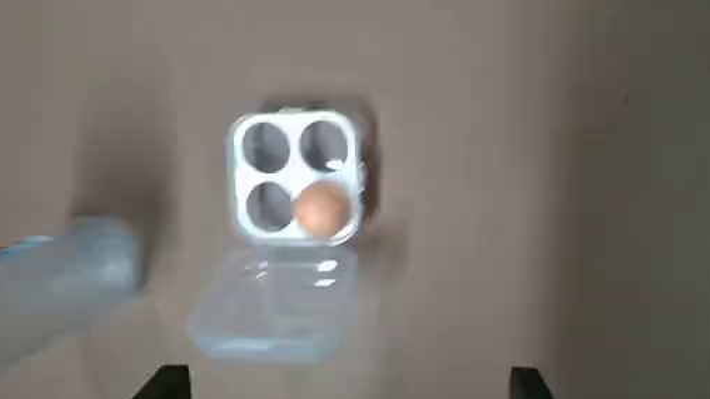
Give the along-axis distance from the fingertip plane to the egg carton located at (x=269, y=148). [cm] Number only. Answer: 28.7
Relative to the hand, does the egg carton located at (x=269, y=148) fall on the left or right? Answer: left
